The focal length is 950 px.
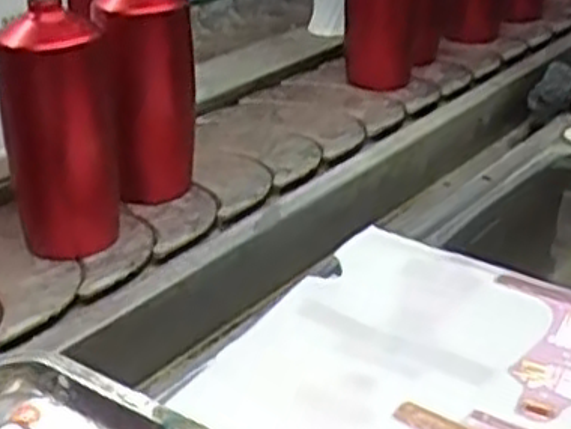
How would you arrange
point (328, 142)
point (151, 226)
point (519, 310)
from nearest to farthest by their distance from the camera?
point (519, 310)
point (151, 226)
point (328, 142)

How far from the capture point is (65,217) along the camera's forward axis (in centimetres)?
74.2

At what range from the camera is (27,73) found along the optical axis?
69.7 centimetres

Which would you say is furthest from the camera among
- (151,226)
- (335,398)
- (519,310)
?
(151,226)

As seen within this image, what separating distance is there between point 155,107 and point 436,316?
31.6 cm

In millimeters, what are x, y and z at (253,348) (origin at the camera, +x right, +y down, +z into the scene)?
(-21, 88, 627)

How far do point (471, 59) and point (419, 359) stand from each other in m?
0.699

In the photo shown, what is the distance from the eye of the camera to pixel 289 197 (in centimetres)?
81.7

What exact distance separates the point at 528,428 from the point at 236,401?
17.4 centimetres

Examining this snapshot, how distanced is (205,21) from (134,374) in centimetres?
83.4

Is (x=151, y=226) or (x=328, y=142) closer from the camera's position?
(x=151, y=226)

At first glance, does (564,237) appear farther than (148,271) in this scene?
Yes

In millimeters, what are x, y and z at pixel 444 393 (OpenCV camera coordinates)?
(99, 112, 600)

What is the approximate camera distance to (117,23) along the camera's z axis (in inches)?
31.20

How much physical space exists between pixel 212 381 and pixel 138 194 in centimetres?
29.1

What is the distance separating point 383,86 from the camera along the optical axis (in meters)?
1.102

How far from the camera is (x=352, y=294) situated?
697 mm

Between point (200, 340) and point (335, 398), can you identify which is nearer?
point (335, 398)

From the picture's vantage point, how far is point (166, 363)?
708mm

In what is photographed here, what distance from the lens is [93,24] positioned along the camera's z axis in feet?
2.607

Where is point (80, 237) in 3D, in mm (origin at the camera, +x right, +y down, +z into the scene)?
(-163, 18, 751)

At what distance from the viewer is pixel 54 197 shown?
73.8 centimetres

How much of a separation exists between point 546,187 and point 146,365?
51.3cm
